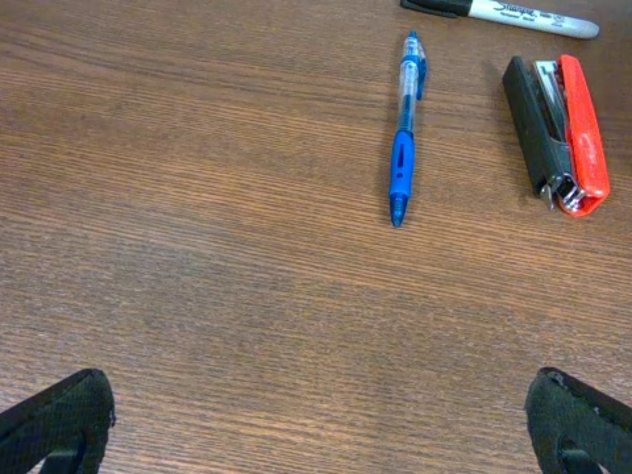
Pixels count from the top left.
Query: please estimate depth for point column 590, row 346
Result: ~18.9 centimetres
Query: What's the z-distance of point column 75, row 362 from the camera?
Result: ~18.1 centimetres
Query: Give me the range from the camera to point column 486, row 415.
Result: ~17.5 centimetres
